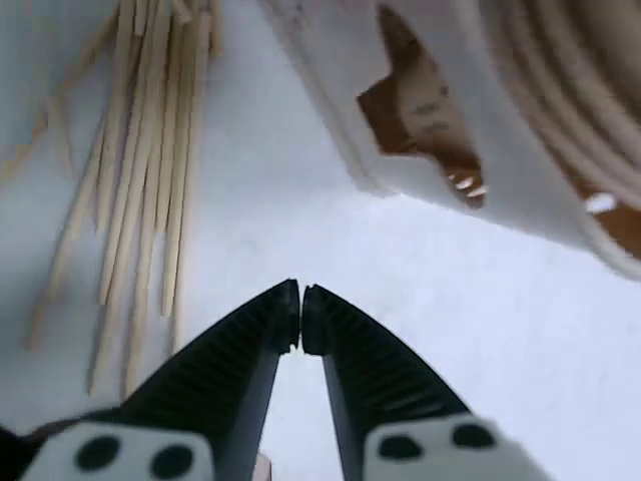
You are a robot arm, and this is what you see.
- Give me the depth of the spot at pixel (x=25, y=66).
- 0.20m.
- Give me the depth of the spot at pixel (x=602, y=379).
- 0.26m.
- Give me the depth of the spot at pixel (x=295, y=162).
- 0.22m.
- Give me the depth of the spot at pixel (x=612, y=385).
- 0.26m.
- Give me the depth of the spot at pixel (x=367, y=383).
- 0.09m.
